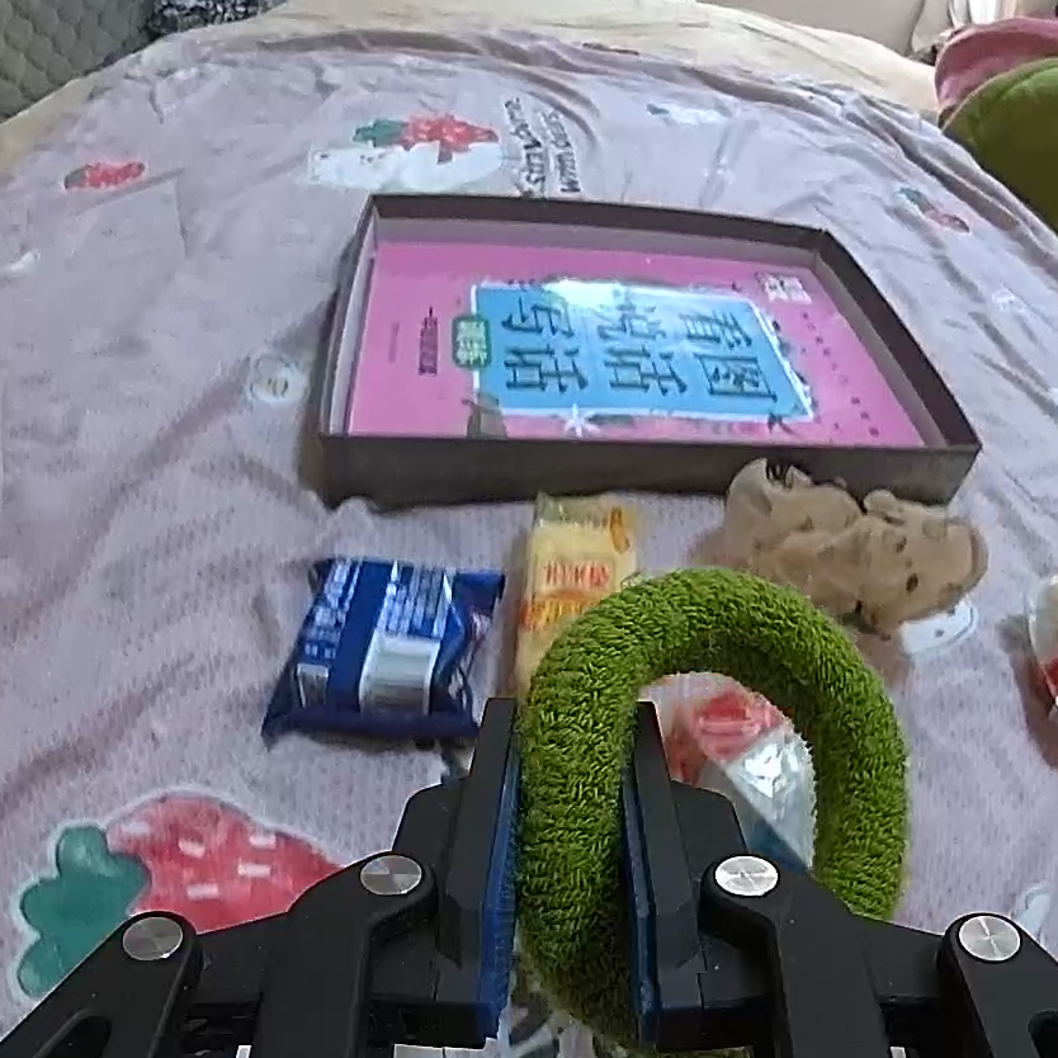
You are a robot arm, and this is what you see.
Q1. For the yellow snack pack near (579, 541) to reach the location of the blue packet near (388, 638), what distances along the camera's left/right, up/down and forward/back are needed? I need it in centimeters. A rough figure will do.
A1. Left: 6 centimetres, down: 3 centimetres, back: 3 centimetres

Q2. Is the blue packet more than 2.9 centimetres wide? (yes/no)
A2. Yes

